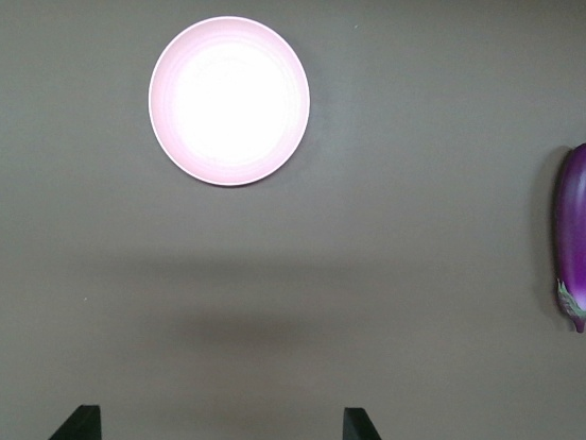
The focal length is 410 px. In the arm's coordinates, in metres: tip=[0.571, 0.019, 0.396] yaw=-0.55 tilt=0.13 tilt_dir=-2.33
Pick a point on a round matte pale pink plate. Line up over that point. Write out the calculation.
Round matte pale pink plate: pixel (228, 85)
Where the gripper would land: (249, 243)
Gap right in the picture: about -0.022 m
Gap up in the picture: about 0.201 m
Picture right, in the arm's axes = (cos(yaw), sin(yaw)) = (cos(-0.55), sin(-0.55)) = (0.853, -0.523)
Picture up, in the arm's axes = (-sin(yaw), cos(yaw)) = (0.523, 0.853)
Move = gap right * picture right + gap up * picture up = -0.022 * (0.853, -0.523) + 0.201 * (0.523, 0.853) = (0.086, 0.183) m
Goal = tip + move = (0.571, 0.019) + (0.086, 0.183) = (0.657, 0.202) m
Length of the move = sqrt(0.086^2 + 0.183^2) = 0.202 m
Already lined up (within 0.02 m)? 0.202 >= 0.02, so no
